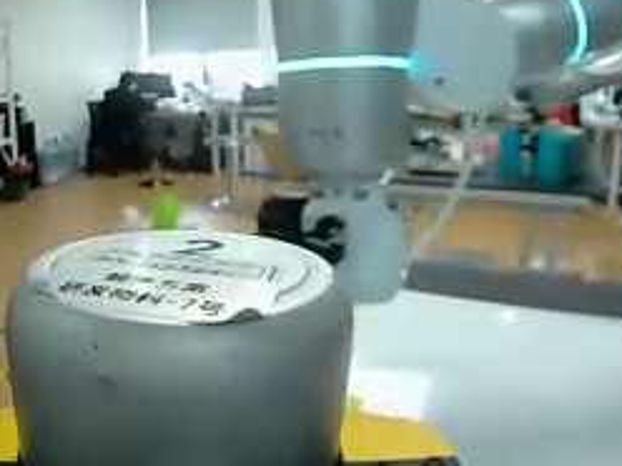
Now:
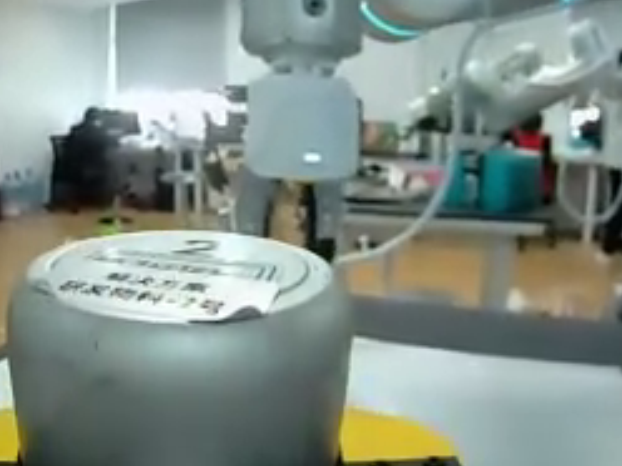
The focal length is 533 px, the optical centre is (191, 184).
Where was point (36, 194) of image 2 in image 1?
[73, 159]
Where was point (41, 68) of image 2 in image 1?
[76, 35]
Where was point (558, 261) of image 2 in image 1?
[591, 225]
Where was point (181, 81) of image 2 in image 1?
[214, 42]
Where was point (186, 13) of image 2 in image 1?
out of view
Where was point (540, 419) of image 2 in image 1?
out of view
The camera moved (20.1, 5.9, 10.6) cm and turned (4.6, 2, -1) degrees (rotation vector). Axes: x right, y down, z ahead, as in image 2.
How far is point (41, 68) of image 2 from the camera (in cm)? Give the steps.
Match in image 1: (76, 35)
Lens distortion: too large to triangulate
Depth by eye ≈ 545.4 cm
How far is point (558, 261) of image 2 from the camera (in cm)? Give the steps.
Match in image 1: (591, 225)
Lens distortion: too large to triangulate
Depth by eye ≈ 308.0 cm
